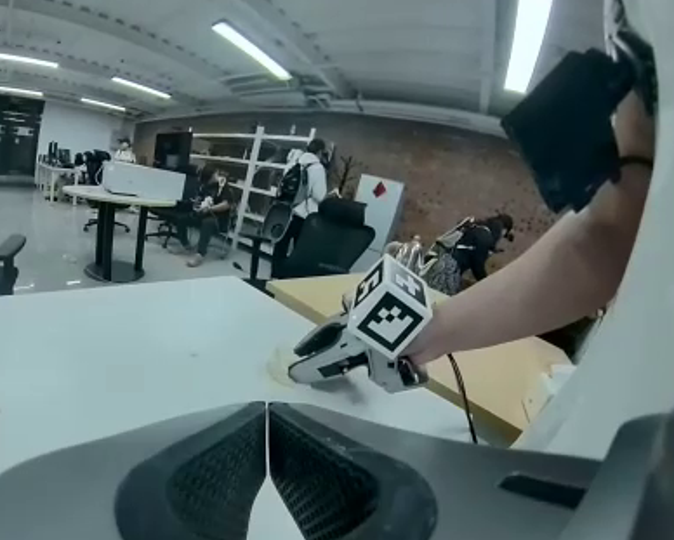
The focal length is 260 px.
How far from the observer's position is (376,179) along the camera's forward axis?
3179mm

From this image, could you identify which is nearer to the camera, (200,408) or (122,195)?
(200,408)

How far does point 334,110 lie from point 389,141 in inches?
39.33

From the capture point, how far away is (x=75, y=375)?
178 mm

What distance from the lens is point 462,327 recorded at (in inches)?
11.30

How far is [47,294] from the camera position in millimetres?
257

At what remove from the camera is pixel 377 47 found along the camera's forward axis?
2.484 m

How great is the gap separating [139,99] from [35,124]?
2499 millimetres

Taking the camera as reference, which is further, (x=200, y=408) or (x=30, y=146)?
(x=30, y=146)

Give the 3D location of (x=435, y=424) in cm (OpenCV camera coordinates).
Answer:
(15.2, 21.9, 35.6)

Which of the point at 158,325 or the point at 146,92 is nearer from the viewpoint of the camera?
the point at 158,325

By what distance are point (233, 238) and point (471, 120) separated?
3654 mm

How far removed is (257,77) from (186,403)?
14.973 ft

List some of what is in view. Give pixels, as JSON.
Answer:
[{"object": "tissue", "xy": [289, 356]}, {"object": "table", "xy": [13, 375]}]

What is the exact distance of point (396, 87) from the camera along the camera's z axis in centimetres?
325.3

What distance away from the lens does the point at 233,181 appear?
13.295 ft

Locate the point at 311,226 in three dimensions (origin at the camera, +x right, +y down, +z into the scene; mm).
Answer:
(-159, -287, 1725)

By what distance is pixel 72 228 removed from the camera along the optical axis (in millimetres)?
2351
